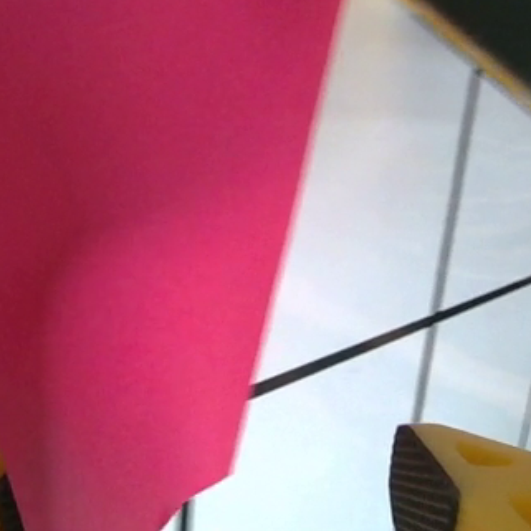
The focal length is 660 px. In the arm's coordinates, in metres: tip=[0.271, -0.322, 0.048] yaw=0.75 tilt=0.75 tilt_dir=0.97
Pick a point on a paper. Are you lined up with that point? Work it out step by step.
Paper: pixel (108, 144)
Going straight down, the gripper lands at: (88, 353)
Gap right in the picture ≈ 0.006 m
Gap up in the picture ≈ 0.038 m
Picture right, in the arm's axes = (cos(yaw), sin(yaw)) = (cos(0.75), sin(0.75)) = (0.732, 0.682)
Picture up, in the arm's axes = (-sin(yaw), cos(yaw)) = (-0.682, 0.732)
Move = gap right * picture right + gap up * picture up = 0.006 * (0.732, 0.682) + 0.038 * (-0.682, 0.732) = (-0.022, 0.032) m
Target = tip + move = (0.271, -0.322) + (-0.022, 0.032) = (0.249, -0.290) m
Distance to move = sqrt((-0.022)^2 + 0.032^2) = 0.039 m
Lined up (within 0.02 m)? 0.039 >= 0.02, so no
